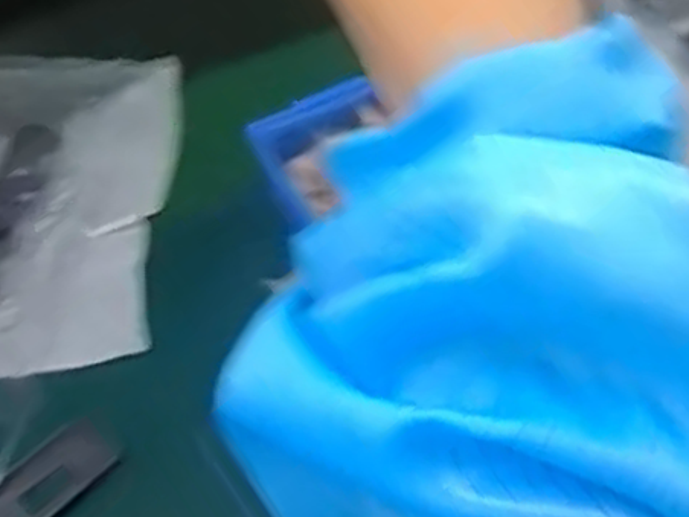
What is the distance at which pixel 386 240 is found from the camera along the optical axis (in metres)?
0.22

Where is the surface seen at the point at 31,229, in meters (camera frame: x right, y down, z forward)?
(-0.198, -0.021, 0.673)

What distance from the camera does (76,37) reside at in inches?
35.42

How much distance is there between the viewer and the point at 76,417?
590 mm

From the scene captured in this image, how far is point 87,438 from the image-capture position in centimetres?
58.2

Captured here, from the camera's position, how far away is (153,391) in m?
0.59

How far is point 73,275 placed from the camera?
2.139ft

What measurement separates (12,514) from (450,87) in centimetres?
42.7

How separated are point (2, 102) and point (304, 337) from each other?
0.58m

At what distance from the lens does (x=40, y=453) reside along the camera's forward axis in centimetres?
57.7

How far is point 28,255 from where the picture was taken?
663 mm

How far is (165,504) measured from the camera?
0.55m

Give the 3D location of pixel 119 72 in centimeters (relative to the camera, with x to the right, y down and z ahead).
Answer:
(-16.8, -14.1, 77.3)

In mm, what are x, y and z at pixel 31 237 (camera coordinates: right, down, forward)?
(-197, -16, 670)
